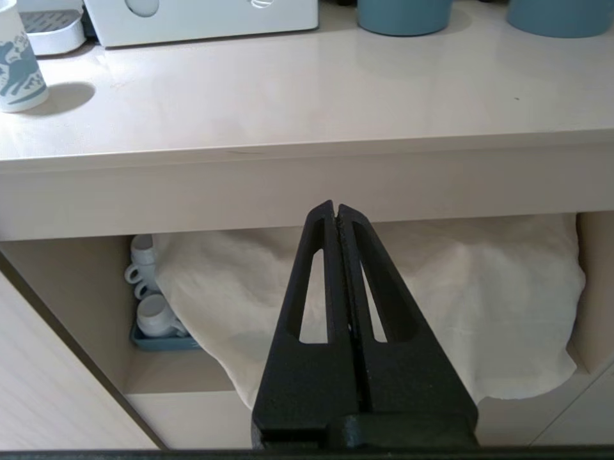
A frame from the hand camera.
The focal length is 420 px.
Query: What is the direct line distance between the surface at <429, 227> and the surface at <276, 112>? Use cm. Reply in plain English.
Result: The distance is about 36.8 centimetres.
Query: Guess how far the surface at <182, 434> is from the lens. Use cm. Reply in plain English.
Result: The depth is 83.7 centimetres.
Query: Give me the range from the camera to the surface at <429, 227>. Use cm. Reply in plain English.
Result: Somewhere near 66.5 centimetres.
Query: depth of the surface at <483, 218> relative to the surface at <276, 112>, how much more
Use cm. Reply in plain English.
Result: Estimated 27.1 centimetres.
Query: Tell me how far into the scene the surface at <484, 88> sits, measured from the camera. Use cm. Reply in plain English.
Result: I'd estimate 40.8 centimetres.
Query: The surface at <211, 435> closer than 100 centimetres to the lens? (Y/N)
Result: Y
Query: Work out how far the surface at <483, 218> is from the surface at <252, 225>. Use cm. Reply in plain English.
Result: It comes to 41.1 centimetres.
